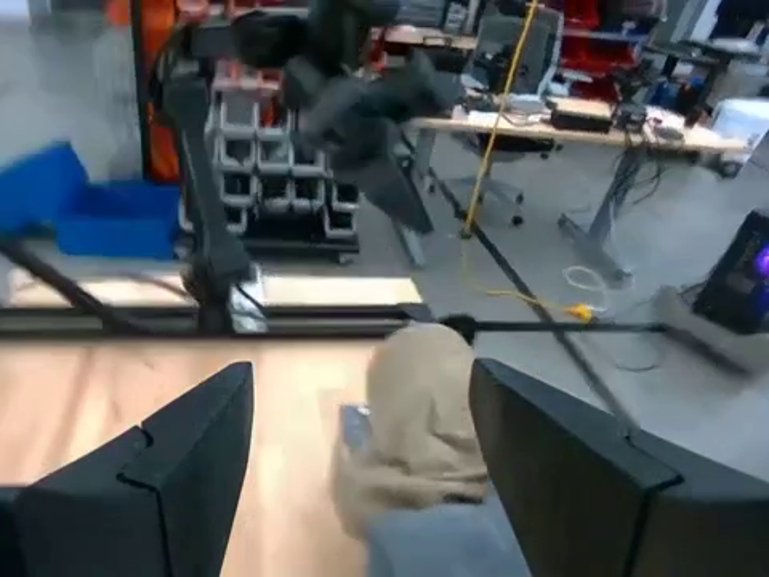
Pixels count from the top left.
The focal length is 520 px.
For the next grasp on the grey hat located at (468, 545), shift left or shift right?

right

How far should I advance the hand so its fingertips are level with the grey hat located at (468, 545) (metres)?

about 0.165 metres

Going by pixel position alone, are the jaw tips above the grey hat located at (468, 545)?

yes

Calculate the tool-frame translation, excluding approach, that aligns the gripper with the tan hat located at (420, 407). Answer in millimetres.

right: 87 millimetres / down: 206 millimetres

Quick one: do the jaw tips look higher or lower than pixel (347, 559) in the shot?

higher

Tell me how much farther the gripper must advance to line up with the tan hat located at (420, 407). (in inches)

about 11.9 inches

